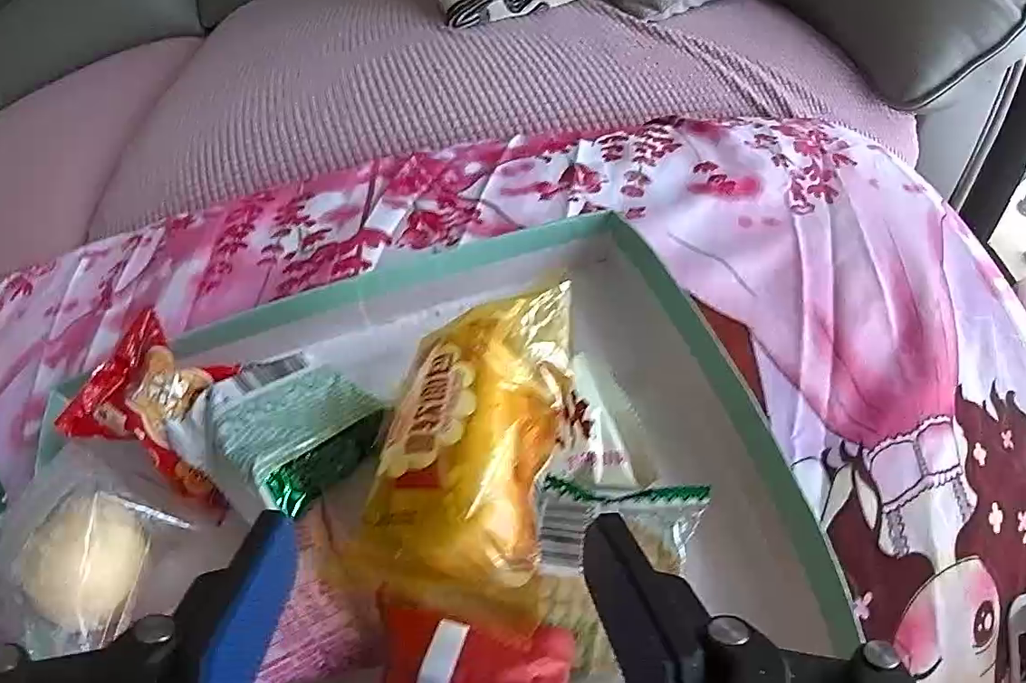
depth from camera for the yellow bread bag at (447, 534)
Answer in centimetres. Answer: It's about 13.6 cm away.
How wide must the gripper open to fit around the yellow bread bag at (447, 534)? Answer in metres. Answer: I'd say 0.047 m.
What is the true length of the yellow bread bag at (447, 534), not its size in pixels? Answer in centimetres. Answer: Around 9.0 cm long.
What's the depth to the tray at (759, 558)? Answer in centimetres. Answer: It's 16.2 cm away.
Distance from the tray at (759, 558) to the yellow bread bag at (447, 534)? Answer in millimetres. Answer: I'd say 115 mm.
